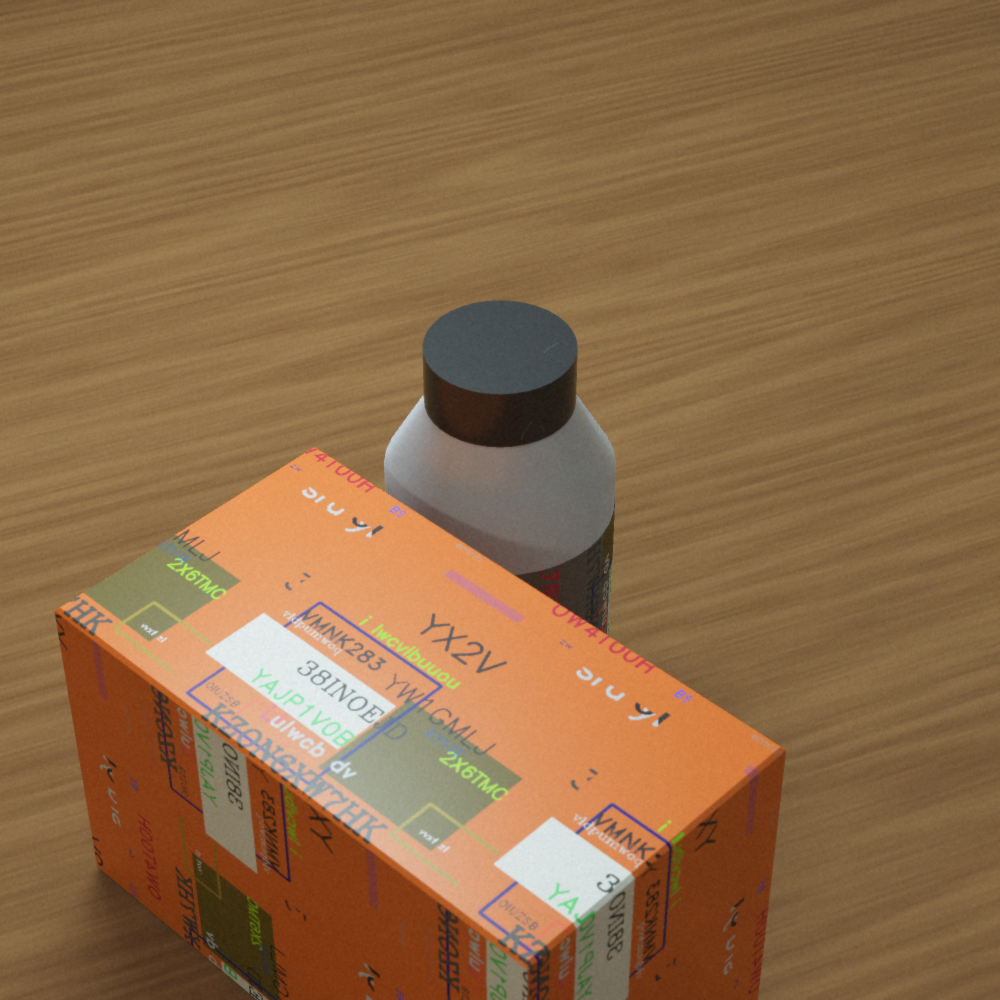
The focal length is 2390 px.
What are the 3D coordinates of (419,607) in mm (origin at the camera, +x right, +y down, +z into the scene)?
(-15, 20, 439)

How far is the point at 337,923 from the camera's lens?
0.419 metres

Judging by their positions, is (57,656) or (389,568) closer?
(389,568)

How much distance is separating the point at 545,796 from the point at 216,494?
19.4 cm

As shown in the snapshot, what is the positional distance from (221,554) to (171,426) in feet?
0.494

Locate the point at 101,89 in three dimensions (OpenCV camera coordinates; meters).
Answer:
(-0.119, -0.123, 0.716)

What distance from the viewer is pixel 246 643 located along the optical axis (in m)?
0.432

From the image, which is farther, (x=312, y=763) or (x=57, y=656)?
(x=57, y=656)

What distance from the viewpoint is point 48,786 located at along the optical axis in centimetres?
50.4

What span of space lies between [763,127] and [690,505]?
17.2cm

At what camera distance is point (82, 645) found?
438 mm

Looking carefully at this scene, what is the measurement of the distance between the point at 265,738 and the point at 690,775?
74 millimetres

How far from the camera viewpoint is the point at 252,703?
420mm

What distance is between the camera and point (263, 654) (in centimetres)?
43.0

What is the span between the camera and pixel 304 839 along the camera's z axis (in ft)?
1.350

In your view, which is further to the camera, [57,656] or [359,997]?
[57,656]

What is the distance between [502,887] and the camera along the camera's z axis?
38.9cm
